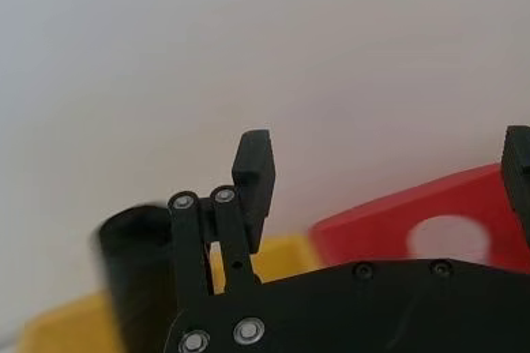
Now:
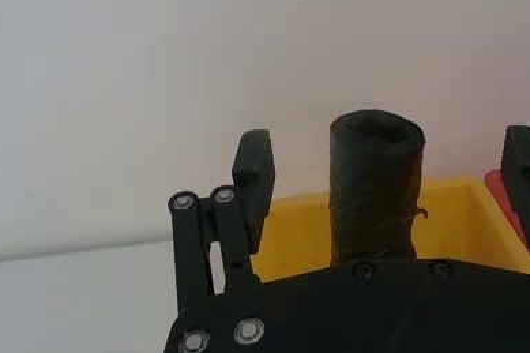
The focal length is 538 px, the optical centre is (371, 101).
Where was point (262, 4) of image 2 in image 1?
[34, 77]
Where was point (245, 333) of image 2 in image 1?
on the gripper
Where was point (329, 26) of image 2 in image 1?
[119, 92]
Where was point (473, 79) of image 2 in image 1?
[292, 126]
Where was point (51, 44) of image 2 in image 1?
out of view
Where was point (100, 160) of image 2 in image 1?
out of view
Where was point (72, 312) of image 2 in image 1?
out of view
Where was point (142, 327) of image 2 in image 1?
out of view
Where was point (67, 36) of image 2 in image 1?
out of view
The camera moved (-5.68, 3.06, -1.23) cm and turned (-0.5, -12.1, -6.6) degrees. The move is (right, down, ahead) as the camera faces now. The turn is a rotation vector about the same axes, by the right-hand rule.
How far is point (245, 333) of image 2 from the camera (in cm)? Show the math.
Match in image 1: it moves with the camera, so can't triangulate
Depth ≈ 10.5 cm
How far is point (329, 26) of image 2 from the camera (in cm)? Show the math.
Match in image 1: (119, 92)
Lens distortion: small
Corrected for the turn = (119, 92) rotated by (0.5, 12.1, 6.6) degrees = (249, 67)
Shift in x = 249 - 329 = -80 px
Pixels from centre = 249 - 371 = -122 px
Depth = (focal length · move right - pixels from centre · move ahead) / shift = (538 · (-5.68) - (-122) · (-1.23)) / (-80) = (-3055.84 - 150.06) / (-80) = -3205.9 / (-80) = 40.1 cm
